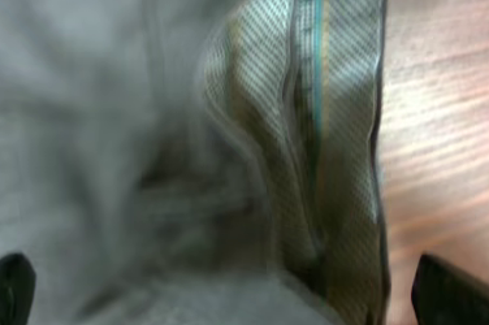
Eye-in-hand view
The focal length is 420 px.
Q1. Find the left/right offset of the grey cloth seen at [96, 52] relative to the tips of the gripper.
(1) left 4.6 cm
(2) right 4.6 cm
A1. (1)

Q2. Question for the scene: gripper goes 20 cm ahead in its facing direction — is the grey cloth seen at [96, 52] still beyond it?
(1) Yes
(2) No
A2. (2)

